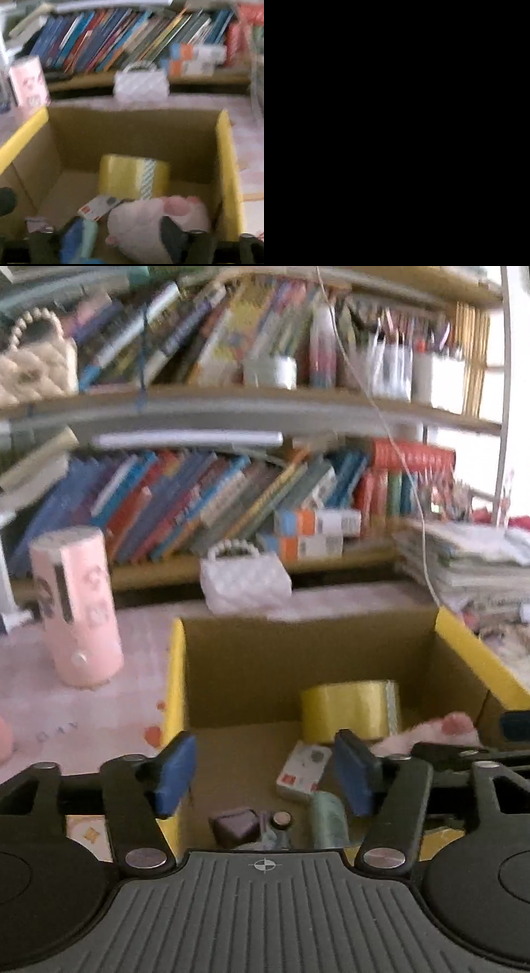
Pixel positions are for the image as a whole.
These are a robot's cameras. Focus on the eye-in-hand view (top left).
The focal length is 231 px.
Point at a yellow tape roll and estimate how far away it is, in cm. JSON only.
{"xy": [133, 176], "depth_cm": 23.9}
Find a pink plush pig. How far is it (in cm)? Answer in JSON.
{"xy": [153, 224], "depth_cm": 19.5}
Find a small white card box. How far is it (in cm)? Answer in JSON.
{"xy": [99, 207], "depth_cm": 29.2}
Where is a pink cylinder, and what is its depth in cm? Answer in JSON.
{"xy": [30, 82], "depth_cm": 40.0}
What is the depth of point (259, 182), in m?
0.308
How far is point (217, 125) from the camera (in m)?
0.254
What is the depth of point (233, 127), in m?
0.426
